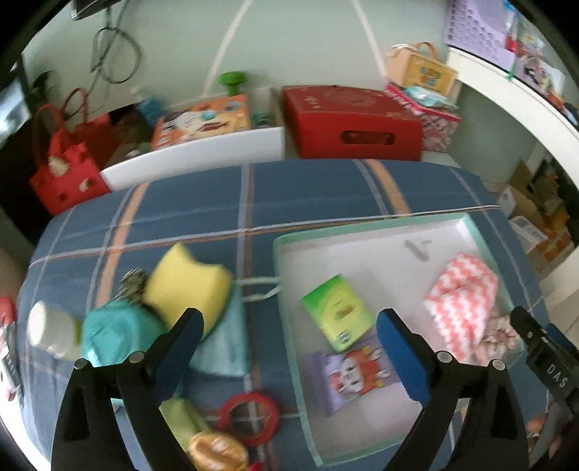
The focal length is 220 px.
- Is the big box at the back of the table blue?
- No, it's red.
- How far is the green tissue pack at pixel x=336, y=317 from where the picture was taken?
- 19.2 cm
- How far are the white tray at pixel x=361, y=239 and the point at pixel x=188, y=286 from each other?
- 19.9 cm
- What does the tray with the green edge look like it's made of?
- Plastic, by the look of it.
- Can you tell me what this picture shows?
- A black two-fingered gripper hangs over a striped, patterned surface holding a pale tray with a few small items, with assorted objects beside it and bags and boxes behind.
